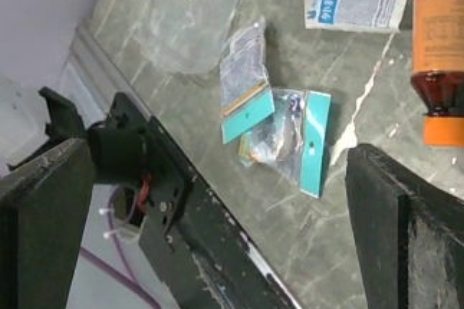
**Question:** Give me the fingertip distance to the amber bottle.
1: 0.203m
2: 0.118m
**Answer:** 1: 0.203m

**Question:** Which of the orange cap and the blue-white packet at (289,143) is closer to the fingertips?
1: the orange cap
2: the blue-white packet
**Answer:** 1: the orange cap

